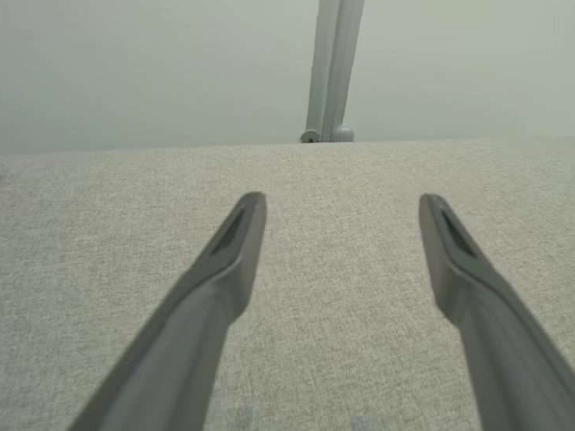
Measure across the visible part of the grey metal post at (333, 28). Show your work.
True span ≈ 7.3 cm
Endpoints: (315, 26), (359, 32)
Span in the image = √((359 - 315)² + (32 - 26)²) = 44 px
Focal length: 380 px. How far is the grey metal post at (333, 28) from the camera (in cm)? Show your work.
Distance = focal length · true span / span in the image = 380 · 7.3 / 44 = 63.0 cm
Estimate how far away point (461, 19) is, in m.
0.661
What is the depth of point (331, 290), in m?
0.210
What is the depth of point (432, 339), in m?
0.193
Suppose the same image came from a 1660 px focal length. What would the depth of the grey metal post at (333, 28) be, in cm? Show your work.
Distance = focal length · true span / span in the image = 1660 · 7.3 / 44 = 275.4 cm
